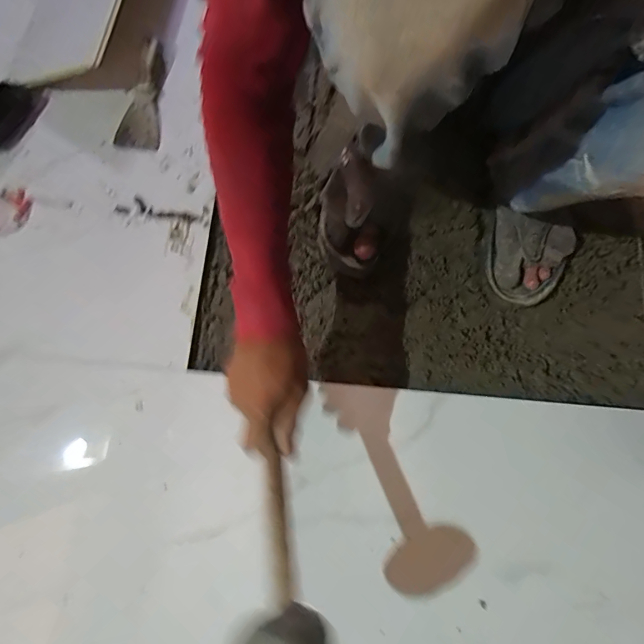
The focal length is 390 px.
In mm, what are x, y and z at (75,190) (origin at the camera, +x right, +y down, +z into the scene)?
(-369, -198, 578)

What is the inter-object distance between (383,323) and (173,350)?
0.289 m

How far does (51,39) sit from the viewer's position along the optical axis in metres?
0.700

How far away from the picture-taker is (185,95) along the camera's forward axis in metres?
0.597

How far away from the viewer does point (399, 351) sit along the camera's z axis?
1.709 feet

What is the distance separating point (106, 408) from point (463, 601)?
1.611 feet

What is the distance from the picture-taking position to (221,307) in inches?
21.21

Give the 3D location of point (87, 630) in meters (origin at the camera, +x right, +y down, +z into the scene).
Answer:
(-0.284, 0.374, 0.466)

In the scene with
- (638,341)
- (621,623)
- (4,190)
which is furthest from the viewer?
(4,190)

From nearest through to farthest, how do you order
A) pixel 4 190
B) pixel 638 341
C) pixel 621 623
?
pixel 621 623 < pixel 638 341 < pixel 4 190

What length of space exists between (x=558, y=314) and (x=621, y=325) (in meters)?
0.087

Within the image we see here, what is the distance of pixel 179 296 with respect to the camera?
1.750ft

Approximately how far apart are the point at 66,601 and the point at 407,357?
1.697 ft

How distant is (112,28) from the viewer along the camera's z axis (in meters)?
0.550

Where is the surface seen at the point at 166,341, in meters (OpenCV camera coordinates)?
(-0.213, 0.027, 0.526)

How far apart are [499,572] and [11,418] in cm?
63.2

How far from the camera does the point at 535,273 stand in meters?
0.511

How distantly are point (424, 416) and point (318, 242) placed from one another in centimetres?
27.2

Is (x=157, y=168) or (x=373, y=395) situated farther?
(x=157, y=168)

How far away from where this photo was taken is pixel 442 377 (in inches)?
20.09

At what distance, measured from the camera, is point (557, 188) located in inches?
14.18

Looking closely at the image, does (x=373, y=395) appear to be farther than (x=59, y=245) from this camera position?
No
